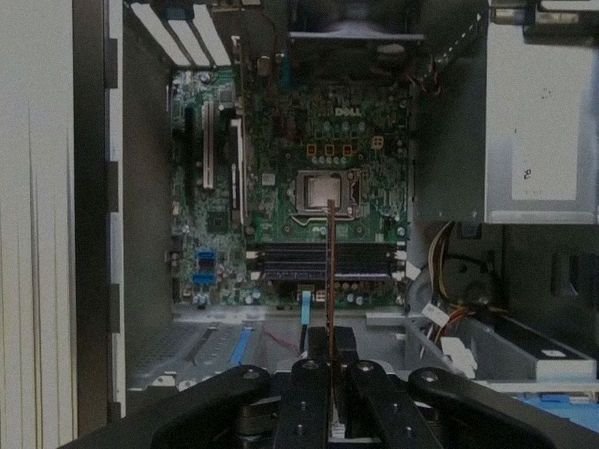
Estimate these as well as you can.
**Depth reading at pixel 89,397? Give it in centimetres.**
23.3 centimetres

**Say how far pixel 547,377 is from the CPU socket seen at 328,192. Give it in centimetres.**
23.6 centimetres

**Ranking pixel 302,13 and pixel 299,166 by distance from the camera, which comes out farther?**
pixel 299,166

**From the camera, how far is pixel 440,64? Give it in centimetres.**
31.3 centimetres

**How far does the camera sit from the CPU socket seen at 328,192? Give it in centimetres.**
37.9 centimetres

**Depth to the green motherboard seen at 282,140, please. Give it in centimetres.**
38.2 centimetres

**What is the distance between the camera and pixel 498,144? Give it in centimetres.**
24.1 centimetres

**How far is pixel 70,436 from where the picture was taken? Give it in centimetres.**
24.0 centimetres

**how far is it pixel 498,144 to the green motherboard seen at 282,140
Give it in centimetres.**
20.8 centimetres

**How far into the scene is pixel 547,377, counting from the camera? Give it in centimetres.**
24.5 centimetres

